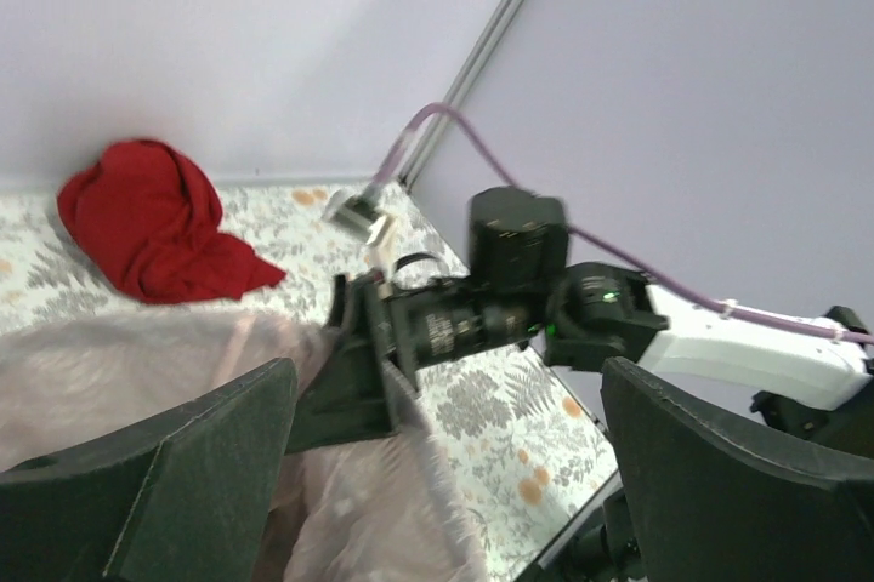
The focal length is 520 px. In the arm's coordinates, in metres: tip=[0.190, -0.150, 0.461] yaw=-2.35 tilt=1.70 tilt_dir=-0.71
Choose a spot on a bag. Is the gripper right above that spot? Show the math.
Bag: pixel (100, 364)
Going straight down, the gripper lands: below the picture
Gap right in the picture ≈ -0.113 m
Gap up in the picture ≈ 0.074 m
Picture right, in the arm's axes = (cos(yaw), sin(yaw)) = (cos(-2.35), sin(-2.35)) = (-0.703, -0.711)
Picture up, in the arm's axes = (-sin(yaw), cos(yaw)) = (0.711, -0.703)
Move = gap right × picture right + gap up × picture up = -0.113 × (-0.703, -0.711) + 0.074 × (0.711, -0.703) = (0.132, 0.028) m
Goal = tip + move = (0.190, -0.150) + (0.132, 0.028) = (0.322, -0.122) m
Length of the move = √(0.132² + 0.028²) = 0.135 m
Lined up (within 0.02 m)? 0.135 ≥ 0.02, so no
